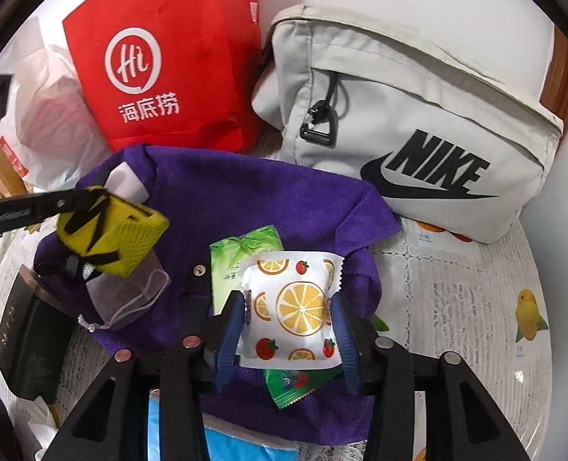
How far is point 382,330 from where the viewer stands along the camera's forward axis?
0.16 m

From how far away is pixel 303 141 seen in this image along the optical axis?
0.668ft

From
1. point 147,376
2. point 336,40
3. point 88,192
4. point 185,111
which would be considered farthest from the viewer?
point 185,111

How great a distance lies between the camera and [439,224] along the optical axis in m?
0.21

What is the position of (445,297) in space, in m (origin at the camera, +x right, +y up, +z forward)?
(0.145, -0.059, 0.170)

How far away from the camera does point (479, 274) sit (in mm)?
181

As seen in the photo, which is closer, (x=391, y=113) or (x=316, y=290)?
(x=316, y=290)

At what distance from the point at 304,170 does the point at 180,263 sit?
14.1cm

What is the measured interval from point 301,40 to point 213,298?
20.9 cm

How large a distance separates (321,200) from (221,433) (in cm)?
19.2

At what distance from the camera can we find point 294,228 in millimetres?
208

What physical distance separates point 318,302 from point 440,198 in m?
0.15

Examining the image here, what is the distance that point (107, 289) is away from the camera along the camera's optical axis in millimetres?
166

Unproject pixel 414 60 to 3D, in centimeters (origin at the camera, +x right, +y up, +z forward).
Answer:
(10.0, 13.4, 12.8)

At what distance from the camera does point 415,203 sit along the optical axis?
19.4 cm

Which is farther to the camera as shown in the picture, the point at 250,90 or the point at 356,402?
the point at 250,90

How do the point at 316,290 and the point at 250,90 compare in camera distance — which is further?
the point at 250,90

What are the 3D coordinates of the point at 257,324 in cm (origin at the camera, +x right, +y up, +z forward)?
(-1.4, -4.8, 11.5)

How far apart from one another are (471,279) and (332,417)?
18.9cm

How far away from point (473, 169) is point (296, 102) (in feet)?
0.56

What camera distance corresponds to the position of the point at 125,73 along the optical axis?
17.7cm

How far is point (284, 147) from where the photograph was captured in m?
0.23

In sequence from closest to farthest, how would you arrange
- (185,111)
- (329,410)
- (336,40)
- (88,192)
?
(329,410) → (336,40) → (88,192) → (185,111)
